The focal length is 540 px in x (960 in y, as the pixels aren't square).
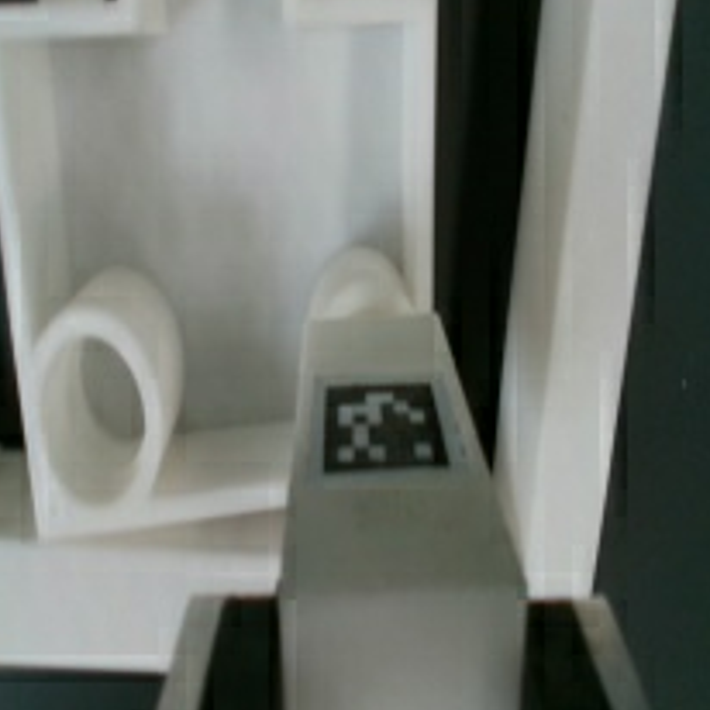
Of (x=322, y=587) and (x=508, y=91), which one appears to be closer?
(x=322, y=587)

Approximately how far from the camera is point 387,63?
0.498 feet

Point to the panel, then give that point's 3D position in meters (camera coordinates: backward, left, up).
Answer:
(242, 174), at (-0.154, 0.032, 0.029)

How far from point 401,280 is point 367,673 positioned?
0.09 meters

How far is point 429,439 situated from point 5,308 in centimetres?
13.7

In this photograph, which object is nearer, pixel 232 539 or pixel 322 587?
pixel 322 587

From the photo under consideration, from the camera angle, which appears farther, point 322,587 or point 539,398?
point 539,398

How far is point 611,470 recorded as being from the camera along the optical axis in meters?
0.18

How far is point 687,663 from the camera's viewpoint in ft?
0.64

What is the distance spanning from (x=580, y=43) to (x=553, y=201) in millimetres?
22

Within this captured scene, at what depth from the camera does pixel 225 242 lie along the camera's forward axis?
0.16m

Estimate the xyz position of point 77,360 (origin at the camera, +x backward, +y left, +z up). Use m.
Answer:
(-0.151, 0.076, -0.001)

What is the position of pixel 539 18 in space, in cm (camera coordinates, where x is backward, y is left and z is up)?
(-15.3, -5.2, 5.3)

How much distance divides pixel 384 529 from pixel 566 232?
88mm

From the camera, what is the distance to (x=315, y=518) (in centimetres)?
7.1

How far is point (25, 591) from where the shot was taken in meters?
0.14

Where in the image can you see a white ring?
(105, 387)

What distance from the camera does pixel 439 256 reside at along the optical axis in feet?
0.53

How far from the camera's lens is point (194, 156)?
15.2 centimetres
